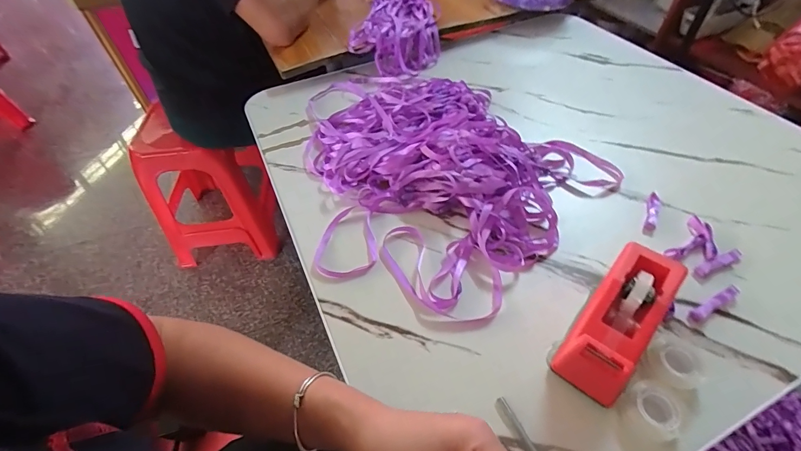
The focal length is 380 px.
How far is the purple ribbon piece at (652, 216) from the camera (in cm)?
49.5
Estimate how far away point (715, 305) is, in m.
0.40
